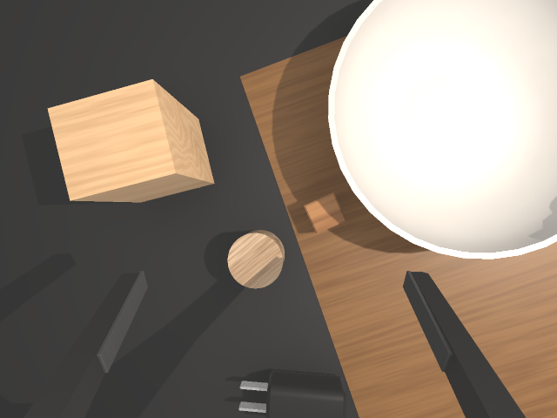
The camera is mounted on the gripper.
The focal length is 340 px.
[request] From where this photo was taken, how far away is the spot at pixel (x=14, y=62)?
Options: 21.9cm | 8.1cm | 13.3cm
[reply] 21.9cm
[request] Tell me how far into the scene the bowl at (x=452, y=122) sits, measured from the camera.
Options: 19.9cm | 4.3cm | 9.2cm
[reply] 19.9cm
[request] Estimate depth: the cylinder at (x=256, y=259).
Options: 10.8cm | 18.6cm
[reply] 18.6cm
[request] So how far is the spot at pixel (x=519, y=133) from the block at (x=325, y=212)?
Options: 7.3cm | 12.3cm
[reply] 12.3cm
[request] What's the distance from my viewpoint to the plug at (x=298, y=395)?
Options: 27.1cm | 39.3cm | 18.7cm
[reply] 18.7cm
